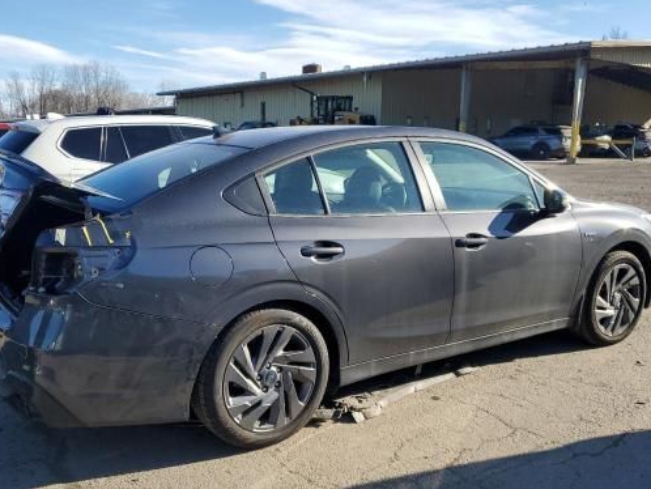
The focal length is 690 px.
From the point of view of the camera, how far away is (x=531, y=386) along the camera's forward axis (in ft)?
14.7

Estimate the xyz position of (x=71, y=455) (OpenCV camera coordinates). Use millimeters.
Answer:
(-1329, 1103, 3527)

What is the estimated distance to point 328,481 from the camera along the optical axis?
329cm

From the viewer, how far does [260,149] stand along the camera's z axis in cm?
378

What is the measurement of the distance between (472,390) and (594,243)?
1443 millimetres

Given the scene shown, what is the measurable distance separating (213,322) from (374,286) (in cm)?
98

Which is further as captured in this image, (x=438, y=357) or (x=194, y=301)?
(x=438, y=357)

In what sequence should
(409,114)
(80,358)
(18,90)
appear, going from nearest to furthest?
(80,358)
(409,114)
(18,90)

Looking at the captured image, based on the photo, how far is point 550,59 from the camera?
32570 mm

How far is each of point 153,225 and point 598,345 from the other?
3.55 meters

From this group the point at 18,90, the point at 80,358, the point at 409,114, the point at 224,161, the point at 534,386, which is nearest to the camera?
the point at 80,358

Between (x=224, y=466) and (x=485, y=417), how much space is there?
5.10 ft

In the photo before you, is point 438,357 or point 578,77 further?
point 578,77

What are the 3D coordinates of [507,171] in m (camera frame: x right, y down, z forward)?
(1.24, -0.49, 4.74)

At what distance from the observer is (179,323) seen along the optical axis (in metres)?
3.20

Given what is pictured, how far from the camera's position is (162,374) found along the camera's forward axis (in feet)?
10.5

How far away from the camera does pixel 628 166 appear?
28675 millimetres

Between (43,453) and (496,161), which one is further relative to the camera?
(496,161)

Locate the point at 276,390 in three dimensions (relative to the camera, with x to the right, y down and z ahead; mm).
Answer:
(-257, 764, 3585)

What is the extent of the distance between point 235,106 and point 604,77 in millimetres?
24126

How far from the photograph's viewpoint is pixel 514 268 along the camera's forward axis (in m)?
4.45

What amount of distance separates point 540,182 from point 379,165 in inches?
52.7

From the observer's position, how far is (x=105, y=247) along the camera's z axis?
3142mm
